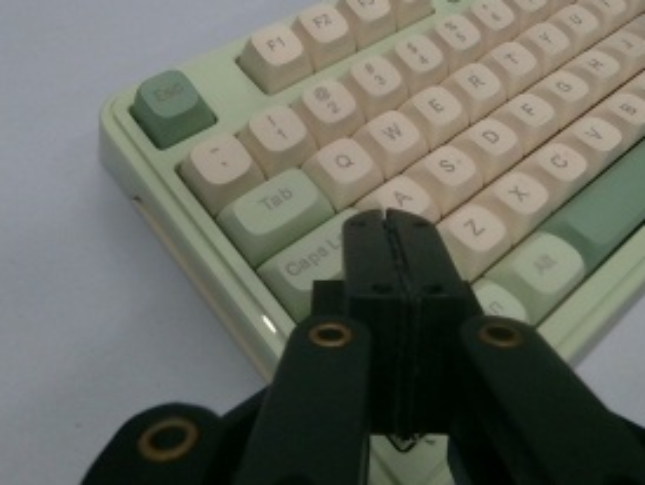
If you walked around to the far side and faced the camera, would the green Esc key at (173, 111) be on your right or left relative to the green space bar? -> right
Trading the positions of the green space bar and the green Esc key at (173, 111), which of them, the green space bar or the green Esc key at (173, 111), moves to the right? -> the green Esc key
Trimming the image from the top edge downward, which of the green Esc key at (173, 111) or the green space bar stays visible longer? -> the green space bar
